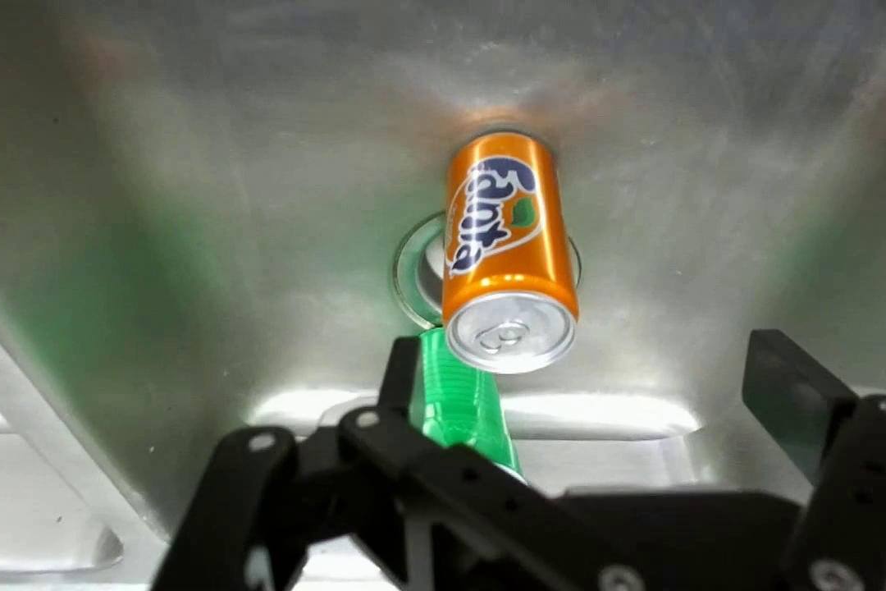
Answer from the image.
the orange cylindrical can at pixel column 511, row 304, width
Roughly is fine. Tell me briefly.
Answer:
0.05 m or so.
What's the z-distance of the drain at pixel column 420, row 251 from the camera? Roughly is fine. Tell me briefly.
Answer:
I'd say 0.36 m.
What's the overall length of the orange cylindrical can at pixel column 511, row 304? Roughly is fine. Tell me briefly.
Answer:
Best guess, 0.11 m.
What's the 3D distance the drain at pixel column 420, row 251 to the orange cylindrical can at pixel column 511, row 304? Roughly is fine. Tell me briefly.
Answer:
My estimate is 0.13 m.
